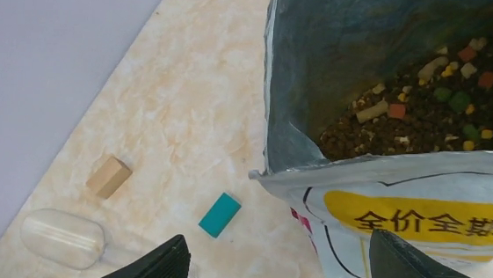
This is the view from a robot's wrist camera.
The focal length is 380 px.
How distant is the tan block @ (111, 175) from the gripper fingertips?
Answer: 406 millimetres.
